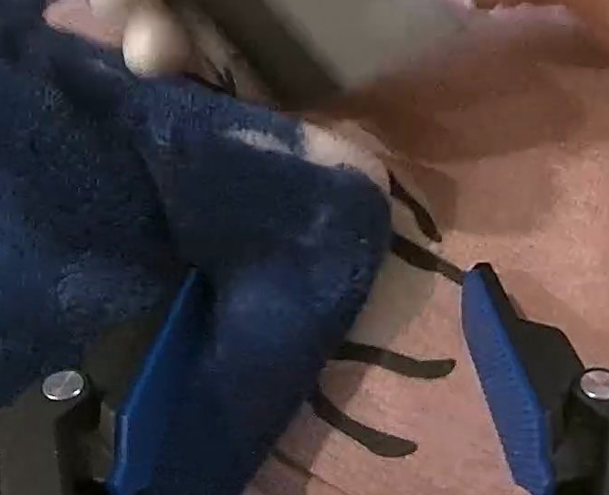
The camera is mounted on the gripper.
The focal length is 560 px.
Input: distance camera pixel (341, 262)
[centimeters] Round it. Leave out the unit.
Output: 12
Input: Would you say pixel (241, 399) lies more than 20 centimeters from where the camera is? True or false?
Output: false
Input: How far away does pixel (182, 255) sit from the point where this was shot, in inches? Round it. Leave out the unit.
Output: 5
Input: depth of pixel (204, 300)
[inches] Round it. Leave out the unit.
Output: 5
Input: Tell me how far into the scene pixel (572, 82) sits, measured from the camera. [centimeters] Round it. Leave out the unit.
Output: 16
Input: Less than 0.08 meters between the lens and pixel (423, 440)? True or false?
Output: false
